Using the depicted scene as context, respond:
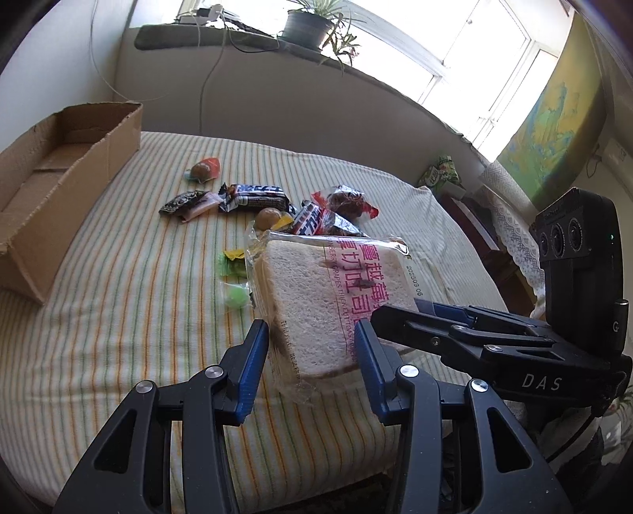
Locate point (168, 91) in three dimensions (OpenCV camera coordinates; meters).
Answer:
(-0.387, -0.461, 0.450)

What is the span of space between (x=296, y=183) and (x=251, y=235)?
0.13 metres

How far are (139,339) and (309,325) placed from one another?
0.363 ft

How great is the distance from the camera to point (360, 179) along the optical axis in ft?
1.30

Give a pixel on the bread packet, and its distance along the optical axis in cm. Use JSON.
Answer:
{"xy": [332, 301], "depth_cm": 12.5}

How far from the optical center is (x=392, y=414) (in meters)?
0.06

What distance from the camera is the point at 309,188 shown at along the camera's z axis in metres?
0.32

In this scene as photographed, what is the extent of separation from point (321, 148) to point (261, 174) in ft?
1.69

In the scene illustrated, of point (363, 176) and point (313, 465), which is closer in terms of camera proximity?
point (313, 465)

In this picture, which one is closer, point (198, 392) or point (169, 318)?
point (198, 392)

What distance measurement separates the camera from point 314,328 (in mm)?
113

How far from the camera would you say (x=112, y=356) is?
0.10m

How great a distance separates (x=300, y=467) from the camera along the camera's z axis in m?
0.11

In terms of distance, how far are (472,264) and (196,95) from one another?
0.76m

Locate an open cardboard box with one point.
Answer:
[59,174]

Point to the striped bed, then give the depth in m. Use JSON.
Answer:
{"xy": [119, 301], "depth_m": 0.129}

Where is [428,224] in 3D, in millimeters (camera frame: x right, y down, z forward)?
(210, -69, 400)

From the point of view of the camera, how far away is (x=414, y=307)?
0.14 meters

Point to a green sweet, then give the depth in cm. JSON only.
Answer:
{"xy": [236, 297], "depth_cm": 16.1}

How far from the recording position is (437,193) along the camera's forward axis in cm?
87.0

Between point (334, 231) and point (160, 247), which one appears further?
point (334, 231)

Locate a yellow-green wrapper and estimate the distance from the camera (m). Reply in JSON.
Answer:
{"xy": [234, 263], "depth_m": 0.188}
